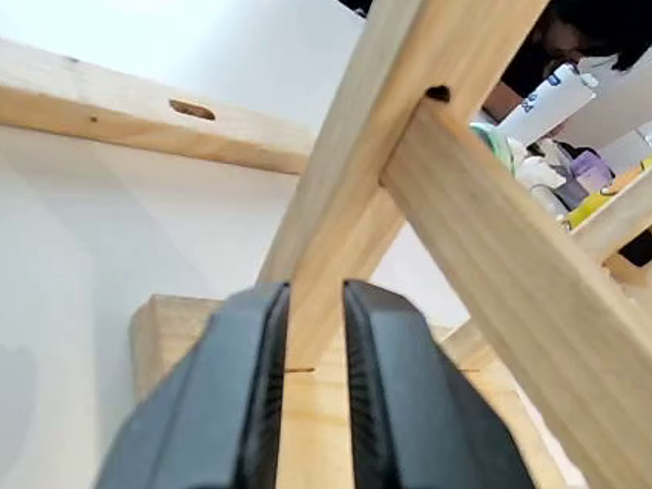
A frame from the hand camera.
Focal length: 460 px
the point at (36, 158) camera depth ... 20.1 cm
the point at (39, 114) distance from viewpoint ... 20.5 cm
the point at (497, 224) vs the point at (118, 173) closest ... The point at (497, 224)
